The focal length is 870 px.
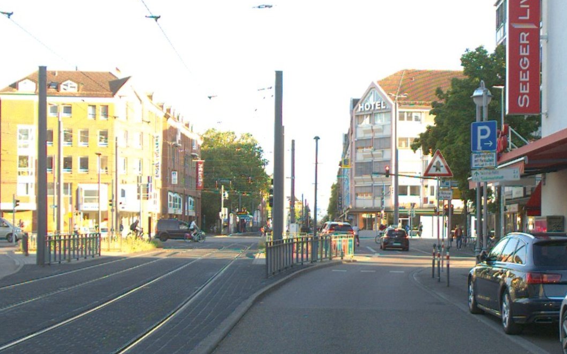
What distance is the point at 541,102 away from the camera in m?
26.9

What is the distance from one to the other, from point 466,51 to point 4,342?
41.7m

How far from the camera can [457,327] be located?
13310mm

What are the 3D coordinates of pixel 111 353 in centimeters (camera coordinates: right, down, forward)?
(-197, 193, 1004)

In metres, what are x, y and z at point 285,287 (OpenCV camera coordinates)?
(0.06, 2.63, 21.67)

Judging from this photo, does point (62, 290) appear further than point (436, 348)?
Yes

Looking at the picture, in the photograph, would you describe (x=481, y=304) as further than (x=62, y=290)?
No

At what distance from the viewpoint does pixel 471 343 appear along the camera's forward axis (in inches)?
456

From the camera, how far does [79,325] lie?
12.8 metres

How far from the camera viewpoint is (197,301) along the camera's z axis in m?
16.7

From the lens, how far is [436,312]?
15620 millimetres

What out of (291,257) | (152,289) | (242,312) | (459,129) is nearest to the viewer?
(242,312)

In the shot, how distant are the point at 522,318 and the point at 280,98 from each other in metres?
19.3

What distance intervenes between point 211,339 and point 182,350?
3.60ft

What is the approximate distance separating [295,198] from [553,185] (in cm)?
2893

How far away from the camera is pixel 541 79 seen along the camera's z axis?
88.4ft

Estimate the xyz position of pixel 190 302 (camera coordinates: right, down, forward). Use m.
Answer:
(-1.80, 2.31, 16.86)

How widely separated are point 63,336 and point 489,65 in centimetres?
3875

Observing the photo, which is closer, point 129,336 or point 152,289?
point 129,336

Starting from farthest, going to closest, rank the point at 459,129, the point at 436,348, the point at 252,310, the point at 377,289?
1. the point at 459,129
2. the point at 377,289
3. the point at 252,310
4. the point at 436,348

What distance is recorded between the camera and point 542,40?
88.8ft

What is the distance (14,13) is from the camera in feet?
61.8

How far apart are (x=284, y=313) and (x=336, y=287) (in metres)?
6.88
